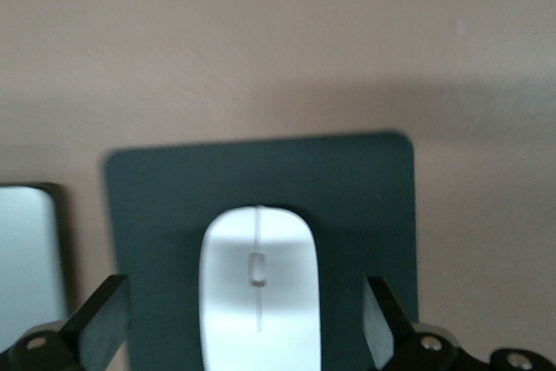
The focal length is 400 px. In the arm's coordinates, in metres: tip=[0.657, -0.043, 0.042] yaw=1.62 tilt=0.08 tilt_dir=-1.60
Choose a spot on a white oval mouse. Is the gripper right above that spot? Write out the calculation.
White oval mouse: pixel (257, 307)
Where the gripper would land: (256, 269)
Error right in the image: about 0.001 m
Error up in the image: about -0.019 m
Image right, in the arm's axes = (cos(yaw), sin(yaw)) = (cos(1.62), sin(1.62)) = (-0.049, 0.999)
Image up, in the arm's axes = (-sin(yaw), cos(yaw)) = (-0.999, -0.049)
Move = error right * image right + error up * image up = 0.001 * (-0.049, 0.999) + (-0.019) * (-0.999, -0.049) = (0.019, 0.002) m
New position = tip + move = (0.657, -0.043) + (0.019, 0.002) = (0.676, -0.041) m
Length of the move = sqrt(0.019^2 + 0.002^2) = 0.019 m
Lined up (within 0.02 m)? 0.019 < 0.02, so yes
